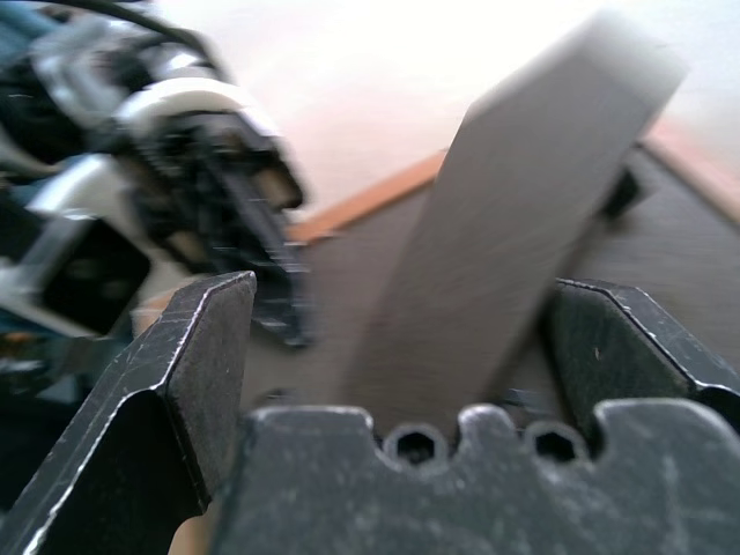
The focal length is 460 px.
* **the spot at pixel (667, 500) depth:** 1.8 inches.
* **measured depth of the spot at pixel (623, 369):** 2.8 inches.
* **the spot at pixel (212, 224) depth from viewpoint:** 6.0 inches.
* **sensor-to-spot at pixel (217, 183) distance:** 5.8 inches.
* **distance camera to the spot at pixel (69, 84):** 7.7 inches.
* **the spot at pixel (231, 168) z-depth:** 6.0 inches.
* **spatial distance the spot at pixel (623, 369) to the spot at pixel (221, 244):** 4.9 inches.
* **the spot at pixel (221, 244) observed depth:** 6.0 inches.
